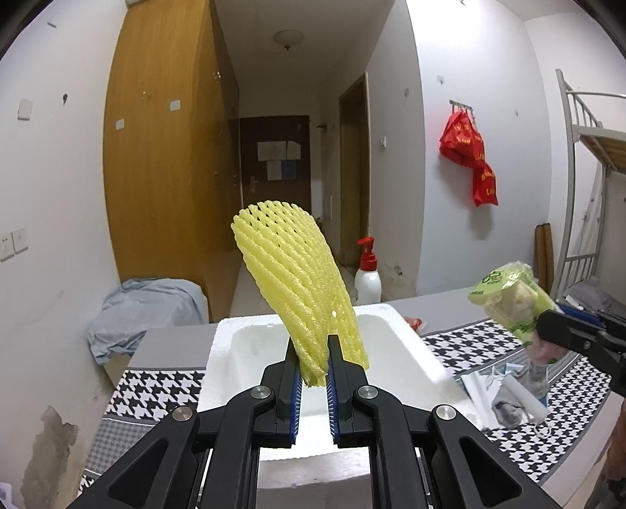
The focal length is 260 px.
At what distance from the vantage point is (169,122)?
1.08 m

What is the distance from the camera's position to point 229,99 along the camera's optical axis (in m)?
2.37

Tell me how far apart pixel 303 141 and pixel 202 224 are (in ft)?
8.92

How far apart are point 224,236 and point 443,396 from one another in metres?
2.19

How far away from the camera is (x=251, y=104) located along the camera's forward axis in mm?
3306

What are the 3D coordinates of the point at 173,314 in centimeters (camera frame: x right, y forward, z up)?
(-65.1, 103.3, -26.5)

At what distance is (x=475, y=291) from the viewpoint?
129mm

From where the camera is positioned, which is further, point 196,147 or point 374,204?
point 374,204

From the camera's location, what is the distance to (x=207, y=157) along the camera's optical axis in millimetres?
1540

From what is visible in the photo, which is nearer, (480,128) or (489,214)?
(480,128)

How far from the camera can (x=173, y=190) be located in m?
1.19

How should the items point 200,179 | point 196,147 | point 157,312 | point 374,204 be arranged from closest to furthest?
point 157,312, point 196,147, point 200,179, point 374,204

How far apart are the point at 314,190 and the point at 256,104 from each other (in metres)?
1.65

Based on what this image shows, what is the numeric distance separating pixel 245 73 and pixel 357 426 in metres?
3.69

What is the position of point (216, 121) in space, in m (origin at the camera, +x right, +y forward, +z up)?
(-0.779, 1.780, 1.101)

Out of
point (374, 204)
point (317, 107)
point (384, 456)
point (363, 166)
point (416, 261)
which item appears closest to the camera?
point (384, 456)

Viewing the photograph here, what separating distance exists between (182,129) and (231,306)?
1551 mm

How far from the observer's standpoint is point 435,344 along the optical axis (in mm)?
423

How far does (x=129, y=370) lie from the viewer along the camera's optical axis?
1.149 feet

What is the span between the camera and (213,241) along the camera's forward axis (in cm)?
168.1

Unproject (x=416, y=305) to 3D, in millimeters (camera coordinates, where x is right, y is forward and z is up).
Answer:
(252, 574, -120)

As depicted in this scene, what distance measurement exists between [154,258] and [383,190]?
1.65 meters

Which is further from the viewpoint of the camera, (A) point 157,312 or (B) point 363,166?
(B) point 363,166
